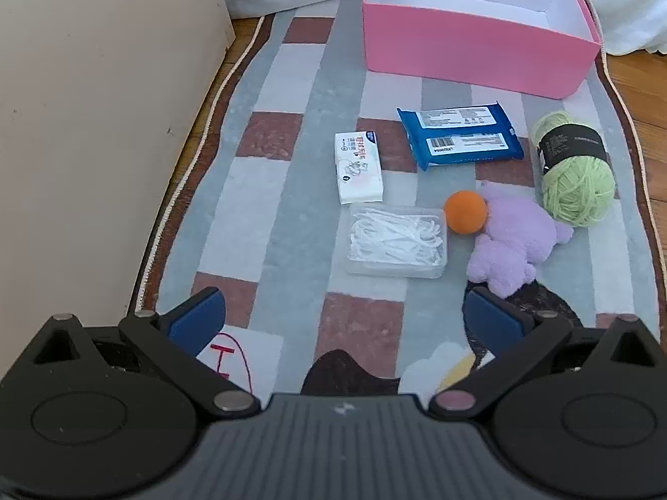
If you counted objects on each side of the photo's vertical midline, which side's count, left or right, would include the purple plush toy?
right
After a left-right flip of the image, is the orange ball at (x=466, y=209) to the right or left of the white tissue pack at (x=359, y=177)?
left
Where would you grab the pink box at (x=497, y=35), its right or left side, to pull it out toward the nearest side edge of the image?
right
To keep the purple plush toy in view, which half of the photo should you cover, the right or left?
left
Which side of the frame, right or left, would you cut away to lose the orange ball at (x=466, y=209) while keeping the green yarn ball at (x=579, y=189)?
left
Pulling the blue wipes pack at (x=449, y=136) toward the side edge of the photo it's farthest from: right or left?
left
